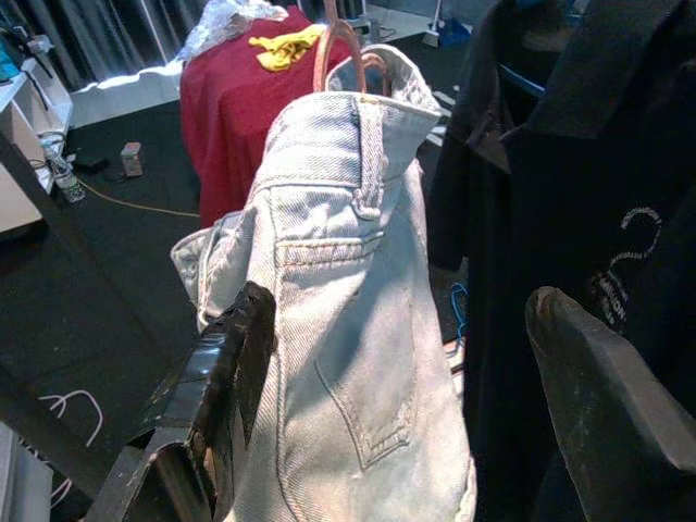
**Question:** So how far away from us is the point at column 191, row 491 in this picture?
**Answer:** 6.5 cm

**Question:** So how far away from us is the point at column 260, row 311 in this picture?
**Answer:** 9.9 cm

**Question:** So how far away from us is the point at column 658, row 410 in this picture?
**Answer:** 6.4 cm

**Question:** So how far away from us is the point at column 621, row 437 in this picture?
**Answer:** 6.7 cm

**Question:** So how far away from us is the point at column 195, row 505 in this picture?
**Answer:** 6.7 cm

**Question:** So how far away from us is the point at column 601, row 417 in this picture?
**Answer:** 7.3 cm

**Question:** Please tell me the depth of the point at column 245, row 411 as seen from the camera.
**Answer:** 8.4 cm

